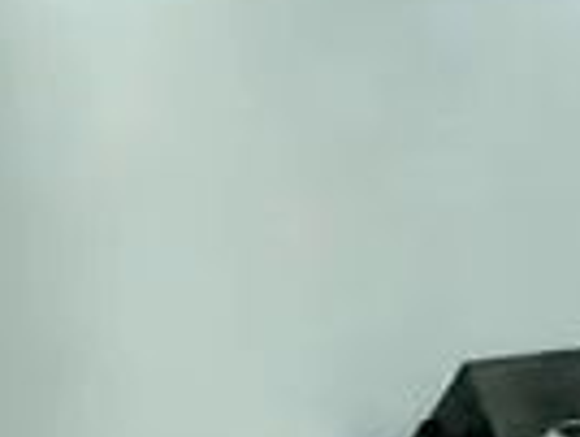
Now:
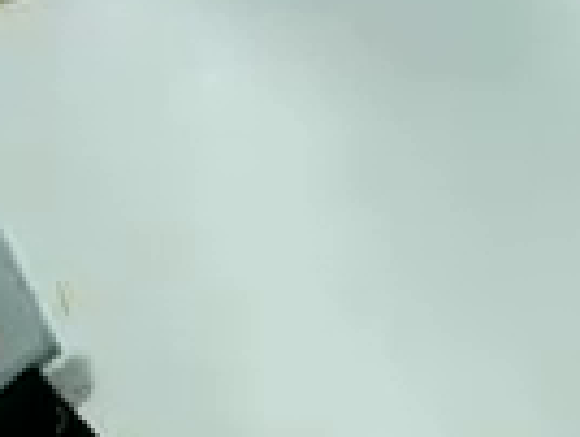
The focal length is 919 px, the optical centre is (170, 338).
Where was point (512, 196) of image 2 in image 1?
[436, 31]
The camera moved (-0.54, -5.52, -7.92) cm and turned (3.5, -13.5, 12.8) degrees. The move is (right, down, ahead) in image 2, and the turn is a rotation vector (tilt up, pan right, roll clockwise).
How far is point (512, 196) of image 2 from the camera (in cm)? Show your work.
Match in image 1: (436, 31)
Lens distortion: too large to triangulate
Estimated depth ≈ 35.1 cm
